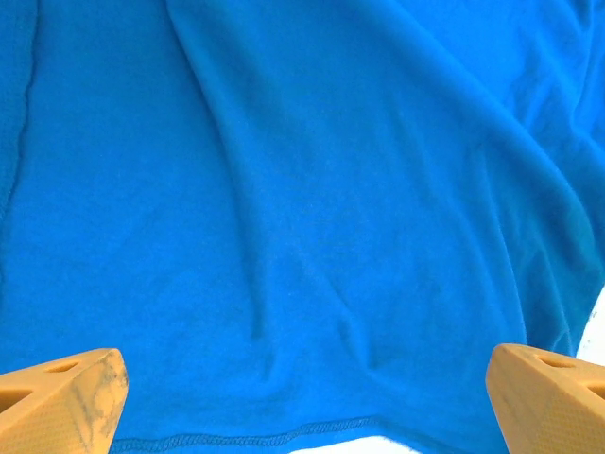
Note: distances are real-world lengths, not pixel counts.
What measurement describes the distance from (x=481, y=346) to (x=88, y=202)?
0.900 ft

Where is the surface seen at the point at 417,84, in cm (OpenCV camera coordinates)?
(7.0, -8.4, 21.8)

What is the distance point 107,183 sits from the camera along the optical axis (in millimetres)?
170

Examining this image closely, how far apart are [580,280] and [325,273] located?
0.234 metres

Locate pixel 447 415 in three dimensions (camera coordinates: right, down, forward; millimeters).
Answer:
(111, 140, 275)

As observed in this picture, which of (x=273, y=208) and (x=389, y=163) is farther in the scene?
(x=389, y=163)

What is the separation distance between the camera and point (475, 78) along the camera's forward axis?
9.23 inches

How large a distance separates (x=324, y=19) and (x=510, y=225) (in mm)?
192

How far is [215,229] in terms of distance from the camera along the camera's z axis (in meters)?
0.192

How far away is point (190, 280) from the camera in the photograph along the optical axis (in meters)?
0.191

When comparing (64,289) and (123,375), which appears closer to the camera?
(123,375)

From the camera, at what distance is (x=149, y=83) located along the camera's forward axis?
0.557 feet

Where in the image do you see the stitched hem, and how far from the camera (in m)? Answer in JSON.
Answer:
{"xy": [236, 440], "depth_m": 0.213}

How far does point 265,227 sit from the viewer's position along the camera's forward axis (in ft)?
0.660

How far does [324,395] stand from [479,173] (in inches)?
6.97

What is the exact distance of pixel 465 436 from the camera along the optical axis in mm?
281

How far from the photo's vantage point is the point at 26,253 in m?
0.162

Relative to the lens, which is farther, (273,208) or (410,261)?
(410,261)
